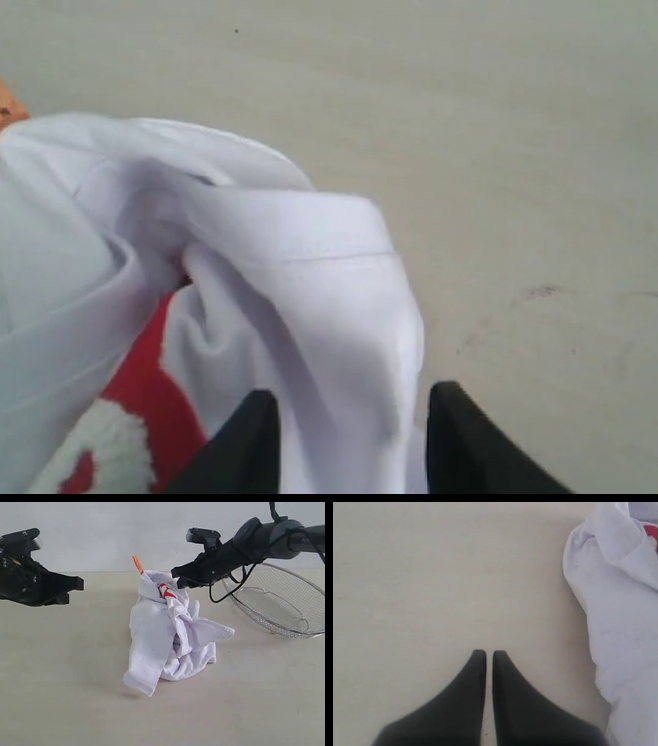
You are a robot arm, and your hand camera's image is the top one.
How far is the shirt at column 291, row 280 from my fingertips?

about 0.039 metres

